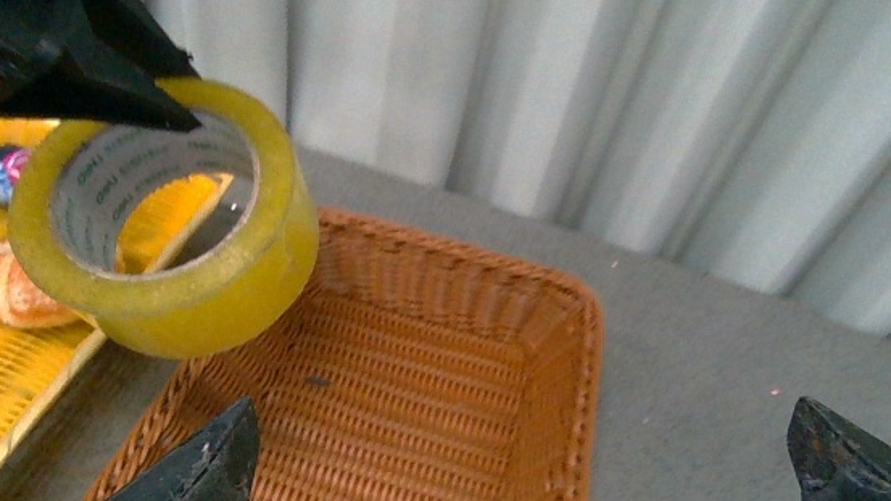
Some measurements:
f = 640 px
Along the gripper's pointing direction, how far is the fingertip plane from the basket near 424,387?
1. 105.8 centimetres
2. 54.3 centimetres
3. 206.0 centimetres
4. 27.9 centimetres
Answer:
4. 27.9 centimetres
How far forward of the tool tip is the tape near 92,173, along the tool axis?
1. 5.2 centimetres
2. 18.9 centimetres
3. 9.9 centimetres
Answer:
2. 18.9 centimetres
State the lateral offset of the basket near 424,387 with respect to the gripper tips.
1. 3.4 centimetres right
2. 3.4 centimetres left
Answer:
2. 3.4 centimetres left
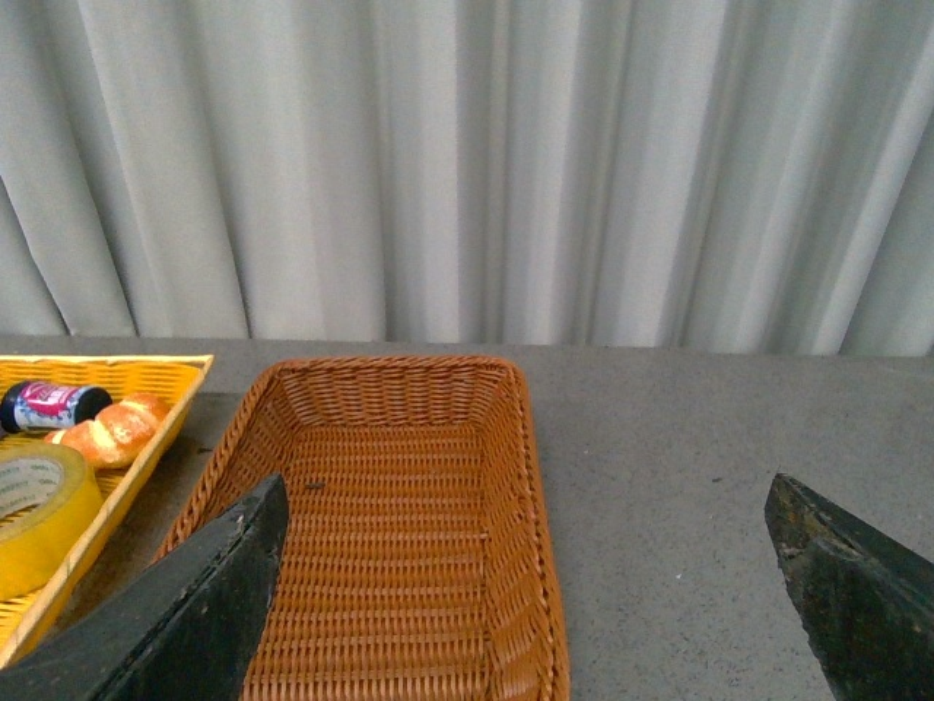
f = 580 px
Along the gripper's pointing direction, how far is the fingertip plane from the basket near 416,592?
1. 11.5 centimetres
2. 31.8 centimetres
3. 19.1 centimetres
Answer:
3. 19.1 centimetres
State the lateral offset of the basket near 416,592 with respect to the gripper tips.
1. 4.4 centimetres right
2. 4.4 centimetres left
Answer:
2. 4.4 centimetres left
